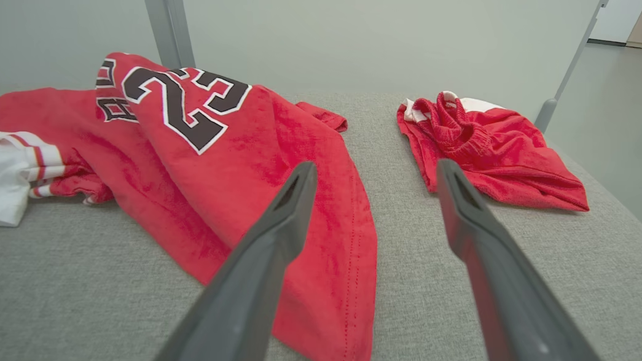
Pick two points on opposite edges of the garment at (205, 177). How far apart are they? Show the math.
Actual span ≈ 14.9 cm
Endpoints: (164, 247), (260, 86)
Apparent span = √((260 − 164)² + (247 − 86)²) = 187 px
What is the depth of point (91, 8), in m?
0.602
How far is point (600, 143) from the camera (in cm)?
161.5
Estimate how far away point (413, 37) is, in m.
0.729
